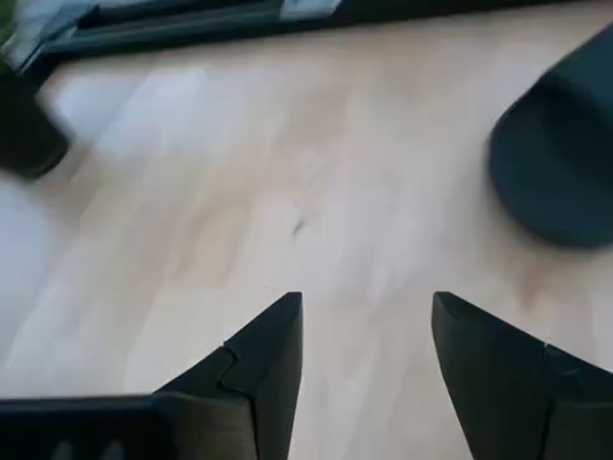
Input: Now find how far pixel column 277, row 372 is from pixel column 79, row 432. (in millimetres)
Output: 40 mm.
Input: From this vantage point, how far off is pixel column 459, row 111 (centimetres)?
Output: 27 cm.
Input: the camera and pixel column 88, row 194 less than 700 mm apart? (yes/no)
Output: Yes.
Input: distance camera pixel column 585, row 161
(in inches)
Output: 7 in.
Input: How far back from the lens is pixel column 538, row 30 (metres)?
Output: 0.29 m.
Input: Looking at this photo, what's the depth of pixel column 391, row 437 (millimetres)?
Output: 182 mm.
